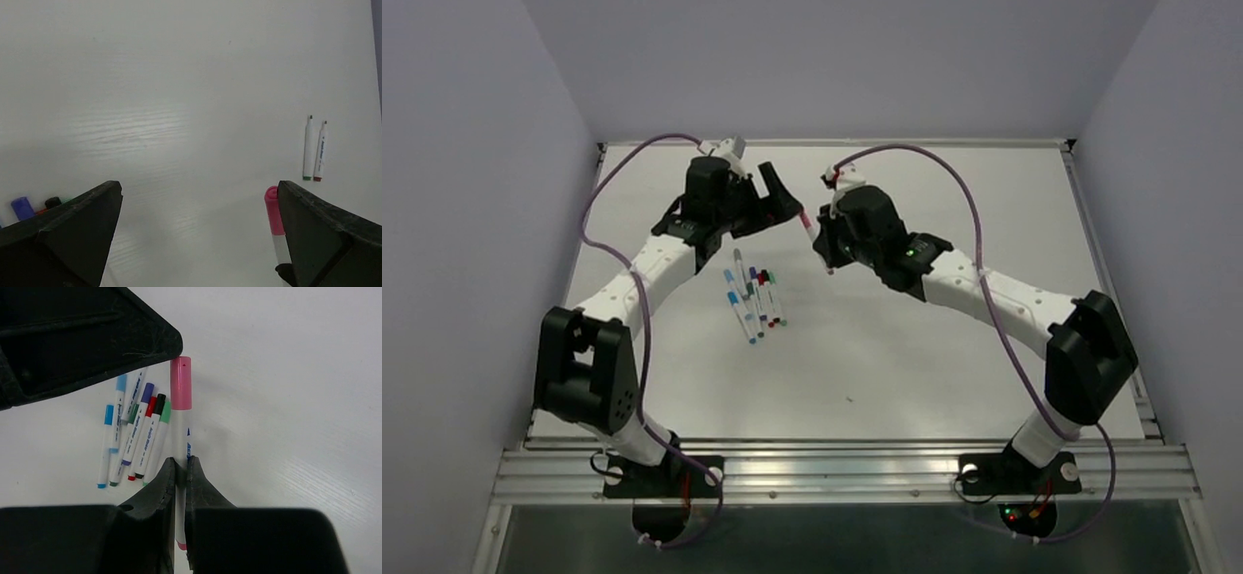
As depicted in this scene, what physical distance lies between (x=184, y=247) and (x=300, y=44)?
379 millimetres

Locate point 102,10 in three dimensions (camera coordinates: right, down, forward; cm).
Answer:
(-9.0, -13.5, 30.2)

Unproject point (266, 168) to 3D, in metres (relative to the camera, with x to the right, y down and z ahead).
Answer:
(0.113, 0.037, 0.421)

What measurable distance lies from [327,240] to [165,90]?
276 mm

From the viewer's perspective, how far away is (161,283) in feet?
1.043

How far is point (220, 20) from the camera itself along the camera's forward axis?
1.268ft

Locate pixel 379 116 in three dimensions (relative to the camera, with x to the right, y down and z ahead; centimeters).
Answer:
(43.4, -6.2, 63.3)

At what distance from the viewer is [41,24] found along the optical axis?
271mm

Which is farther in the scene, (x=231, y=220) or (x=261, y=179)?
(x=261, y=179)

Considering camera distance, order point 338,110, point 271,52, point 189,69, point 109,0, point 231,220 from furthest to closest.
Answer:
point 338,110, point 271,52, point 231,220, point 189,69, point 109,0

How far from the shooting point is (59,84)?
27.6cm

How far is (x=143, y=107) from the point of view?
0.320 metres

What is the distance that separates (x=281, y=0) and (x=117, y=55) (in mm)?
301

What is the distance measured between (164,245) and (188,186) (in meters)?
0.073

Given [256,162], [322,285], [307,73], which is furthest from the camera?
[307,73]

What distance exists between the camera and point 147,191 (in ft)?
1.038

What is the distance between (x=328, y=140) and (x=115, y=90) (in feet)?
1.298

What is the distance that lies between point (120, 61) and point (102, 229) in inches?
8.79

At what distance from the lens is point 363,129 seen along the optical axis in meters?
0.588

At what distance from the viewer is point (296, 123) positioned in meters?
0.465

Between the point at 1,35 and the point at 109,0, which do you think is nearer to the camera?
the point at 1,35

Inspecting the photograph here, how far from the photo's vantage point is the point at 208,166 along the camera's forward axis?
363 millimetres

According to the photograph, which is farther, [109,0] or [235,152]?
[235,152]
